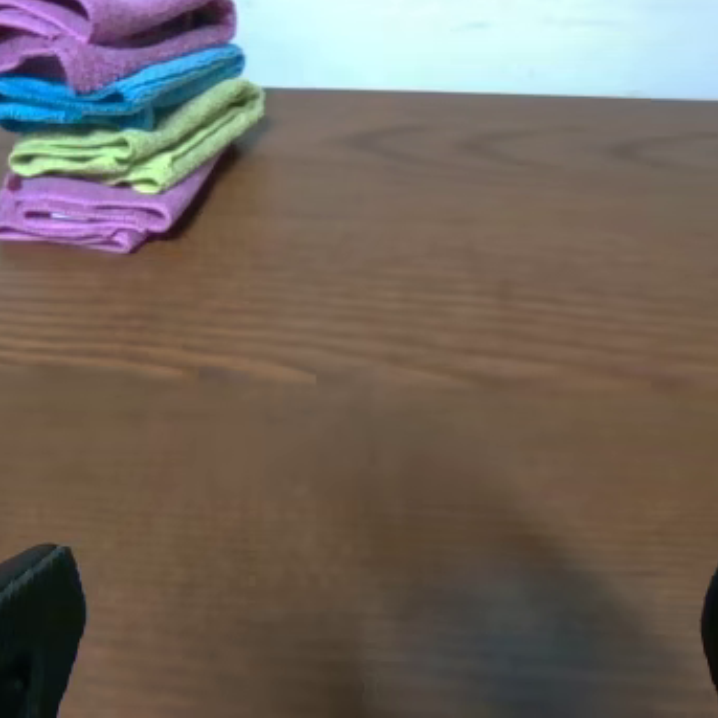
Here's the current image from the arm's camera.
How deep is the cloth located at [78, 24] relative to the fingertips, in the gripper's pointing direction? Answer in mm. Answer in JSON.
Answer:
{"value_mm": 329}
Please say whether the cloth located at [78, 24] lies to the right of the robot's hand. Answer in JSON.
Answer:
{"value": false}
